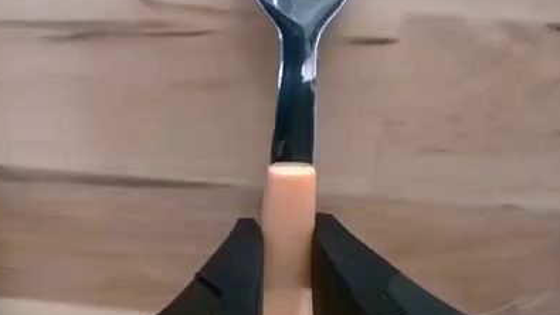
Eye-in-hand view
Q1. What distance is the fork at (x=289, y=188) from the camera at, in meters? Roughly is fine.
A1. Approx. 0.10 m

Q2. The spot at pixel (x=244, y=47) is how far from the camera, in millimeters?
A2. Approx. 102 mm

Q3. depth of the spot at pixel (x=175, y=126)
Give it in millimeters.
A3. Approx. 109 mm

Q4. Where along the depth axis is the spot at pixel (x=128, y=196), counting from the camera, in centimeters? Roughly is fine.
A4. Approx. 12 cm

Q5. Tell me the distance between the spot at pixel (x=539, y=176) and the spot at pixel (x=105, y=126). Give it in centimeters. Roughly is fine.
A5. Approx. 11 cm

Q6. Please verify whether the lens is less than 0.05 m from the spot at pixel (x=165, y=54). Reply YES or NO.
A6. NO

